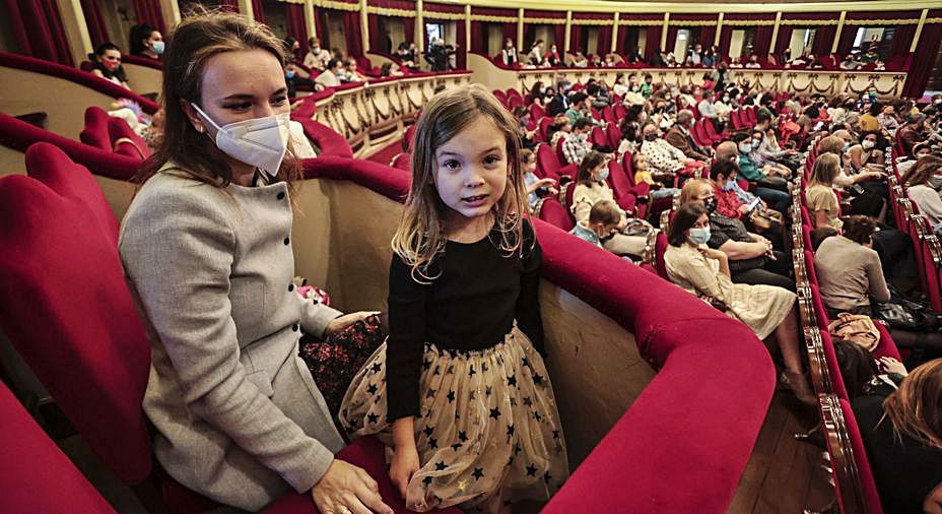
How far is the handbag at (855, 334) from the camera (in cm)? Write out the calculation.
Edge pixels: (831, 321), (880, 340)
Actual size ≈ 24.6 cm
Size in pixels = √((880 − 831)² + (340 − 321)²) = 53 px
Focal length ≈ 460 px
Distance from the camera = focal length × actual size ÷ size in pixels = 460 × 24.6 ÷ 53 = 213.5 cm
